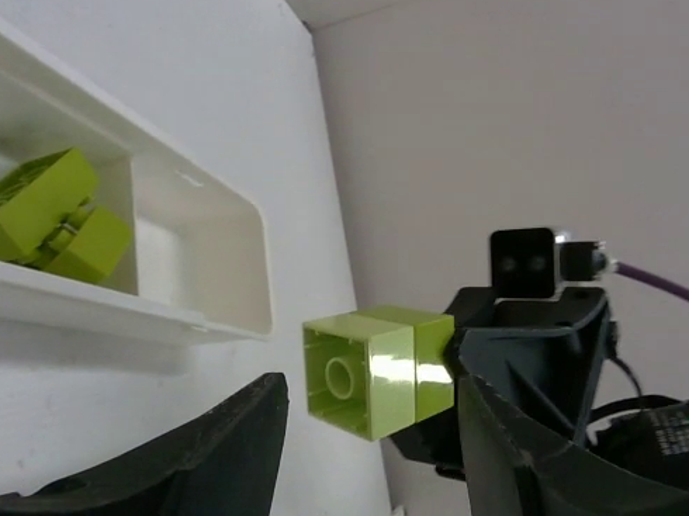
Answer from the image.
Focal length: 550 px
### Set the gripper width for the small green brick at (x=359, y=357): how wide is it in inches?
1.4 inches.

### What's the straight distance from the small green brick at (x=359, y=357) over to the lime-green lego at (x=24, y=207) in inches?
6.3 inches.

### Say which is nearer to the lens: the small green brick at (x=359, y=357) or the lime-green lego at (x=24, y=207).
The small green brick.

